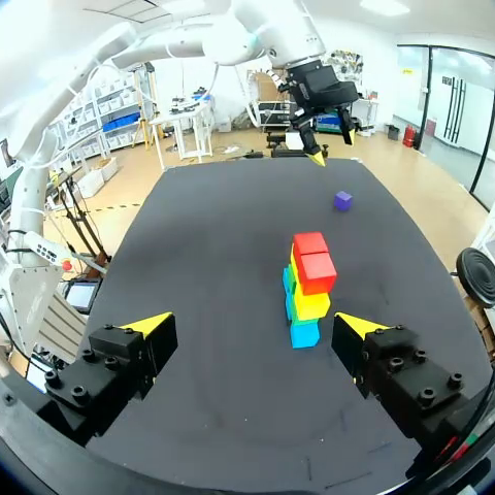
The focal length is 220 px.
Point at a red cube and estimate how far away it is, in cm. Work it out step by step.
Location: (316, 268)
Edge pixels: (314, 254), (320, 293)
Apparent span = √((320 - 314)² + (293 - 254)²) = 39 px
True span ≈ 3.9 cm
Depth = focal length × true span / apparent span = 220 × 3.9 / 39 = 22.0 cm
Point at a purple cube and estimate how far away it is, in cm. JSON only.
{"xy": [341, 200], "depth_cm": 46.1}
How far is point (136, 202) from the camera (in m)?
1.998
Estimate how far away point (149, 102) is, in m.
3.214
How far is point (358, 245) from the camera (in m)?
0.388
